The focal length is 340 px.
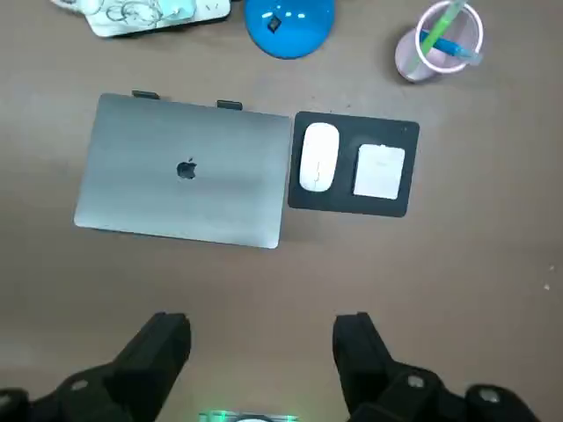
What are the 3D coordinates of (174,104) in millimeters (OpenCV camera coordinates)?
(-172, -174, 532)

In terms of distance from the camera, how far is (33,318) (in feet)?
2.098

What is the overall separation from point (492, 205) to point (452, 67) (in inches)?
10.19

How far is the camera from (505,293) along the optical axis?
623mm

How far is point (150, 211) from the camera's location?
1.667 feet

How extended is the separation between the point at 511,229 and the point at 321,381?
45.3cm

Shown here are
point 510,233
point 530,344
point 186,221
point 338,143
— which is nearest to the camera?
point 186,221

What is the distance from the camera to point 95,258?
0.615m

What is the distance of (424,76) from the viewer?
1.716ft

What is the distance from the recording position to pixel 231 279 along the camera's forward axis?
2.041 feet

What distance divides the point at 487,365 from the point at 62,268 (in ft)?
2.710

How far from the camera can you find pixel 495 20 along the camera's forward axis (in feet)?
1.749

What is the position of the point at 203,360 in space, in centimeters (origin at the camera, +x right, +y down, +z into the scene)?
(-15.6, 28.2, 65.5)

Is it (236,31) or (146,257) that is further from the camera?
(146,257)

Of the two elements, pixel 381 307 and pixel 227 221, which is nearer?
pixel 227 221

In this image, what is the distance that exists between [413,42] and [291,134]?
223 millimetres

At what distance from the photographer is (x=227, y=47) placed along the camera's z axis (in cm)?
54.3
